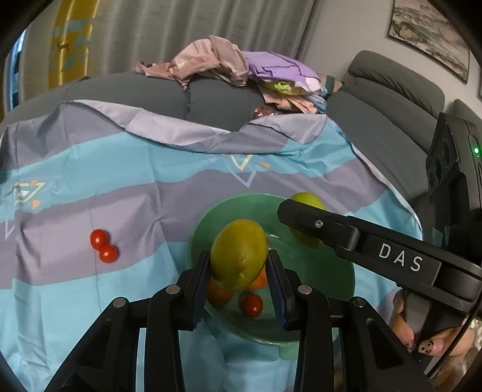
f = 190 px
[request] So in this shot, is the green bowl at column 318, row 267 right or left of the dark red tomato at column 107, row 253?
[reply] right
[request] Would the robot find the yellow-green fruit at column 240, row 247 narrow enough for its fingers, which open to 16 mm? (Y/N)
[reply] N.
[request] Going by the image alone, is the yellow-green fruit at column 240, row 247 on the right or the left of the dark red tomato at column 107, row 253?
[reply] right
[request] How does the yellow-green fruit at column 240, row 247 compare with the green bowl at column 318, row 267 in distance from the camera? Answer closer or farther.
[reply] closer
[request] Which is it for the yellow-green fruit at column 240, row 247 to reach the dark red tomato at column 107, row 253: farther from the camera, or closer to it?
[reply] farther
